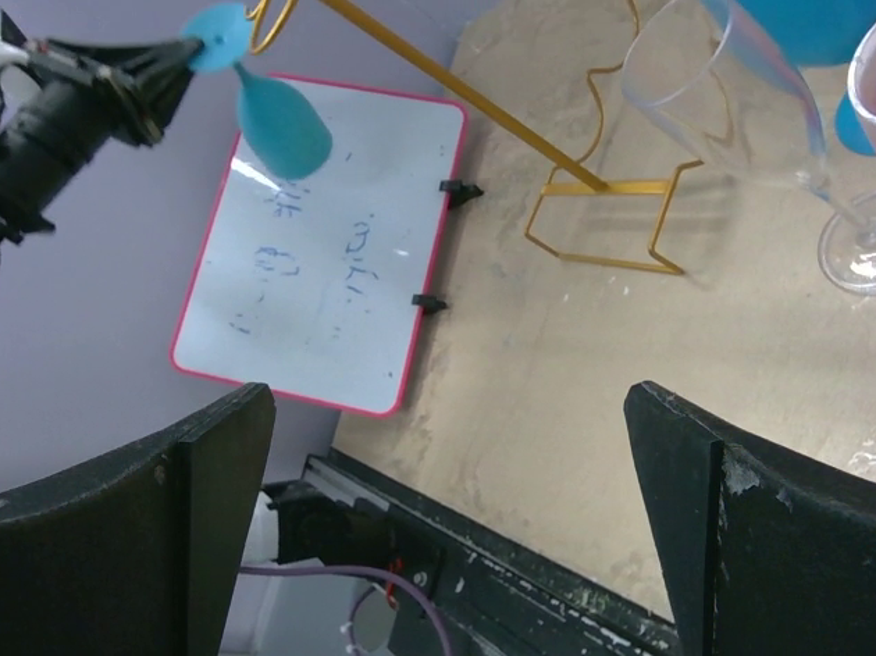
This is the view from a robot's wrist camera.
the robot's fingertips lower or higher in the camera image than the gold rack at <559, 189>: lower
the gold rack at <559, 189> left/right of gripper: right
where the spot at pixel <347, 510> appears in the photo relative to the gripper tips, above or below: below
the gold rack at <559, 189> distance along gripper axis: 36 cm
